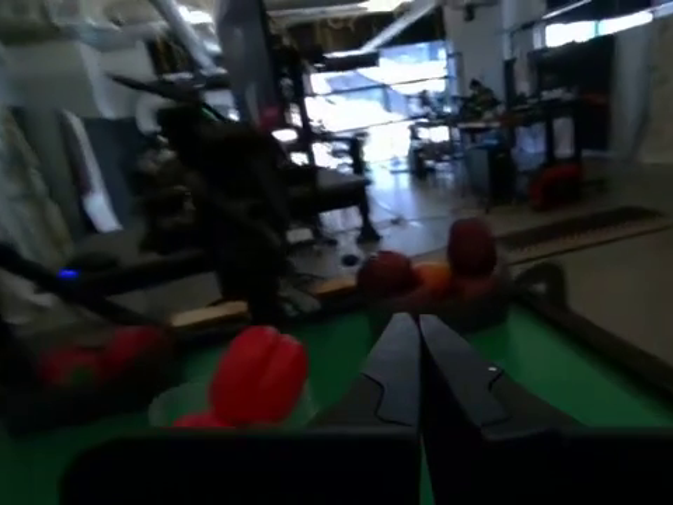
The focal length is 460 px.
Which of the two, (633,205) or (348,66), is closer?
(633,205)

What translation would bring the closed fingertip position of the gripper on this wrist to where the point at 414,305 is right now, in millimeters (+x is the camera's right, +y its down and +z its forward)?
(81, 48, 470)

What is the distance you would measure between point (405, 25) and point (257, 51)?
477.6cm

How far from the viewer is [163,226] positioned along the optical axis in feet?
1.551

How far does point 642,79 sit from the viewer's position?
14.811 ft

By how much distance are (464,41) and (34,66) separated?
4374 millimetres

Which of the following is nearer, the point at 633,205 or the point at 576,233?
the point at 576,233

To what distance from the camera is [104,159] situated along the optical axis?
436.4 cm

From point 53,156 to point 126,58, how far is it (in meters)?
1.218

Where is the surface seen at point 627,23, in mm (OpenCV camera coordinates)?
(3030, -2391, 4469)

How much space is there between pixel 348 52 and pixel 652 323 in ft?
14.548

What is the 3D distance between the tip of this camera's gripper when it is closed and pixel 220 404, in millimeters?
313

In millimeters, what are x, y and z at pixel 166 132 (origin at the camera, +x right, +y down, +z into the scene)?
(-185, -131, 513)

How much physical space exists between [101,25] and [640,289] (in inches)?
191.92

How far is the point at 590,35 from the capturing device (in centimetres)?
467.3

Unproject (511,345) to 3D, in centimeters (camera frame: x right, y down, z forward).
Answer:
(21.9, 11.7, 55.0)

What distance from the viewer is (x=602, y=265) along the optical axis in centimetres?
289.1

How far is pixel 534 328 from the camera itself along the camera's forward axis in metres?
0.575

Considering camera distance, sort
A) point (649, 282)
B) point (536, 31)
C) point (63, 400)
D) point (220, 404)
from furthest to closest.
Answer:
point (536, 31) → point (649, 282) → point (63, 400) → point (220, 404)

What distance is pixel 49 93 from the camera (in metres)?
4.273

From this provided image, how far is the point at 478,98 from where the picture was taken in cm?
527.4

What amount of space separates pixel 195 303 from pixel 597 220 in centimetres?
376.7

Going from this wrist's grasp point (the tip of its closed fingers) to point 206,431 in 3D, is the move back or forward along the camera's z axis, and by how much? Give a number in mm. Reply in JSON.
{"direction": "back", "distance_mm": 72}

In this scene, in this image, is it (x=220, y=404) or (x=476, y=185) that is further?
(x=476, y=185)

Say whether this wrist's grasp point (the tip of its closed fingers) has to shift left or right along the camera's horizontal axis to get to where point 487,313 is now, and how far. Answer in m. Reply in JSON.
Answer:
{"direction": "right", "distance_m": 0.186}

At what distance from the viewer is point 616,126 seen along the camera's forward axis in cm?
485.5

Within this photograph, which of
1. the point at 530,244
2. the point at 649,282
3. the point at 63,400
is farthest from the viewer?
the point at 530,244
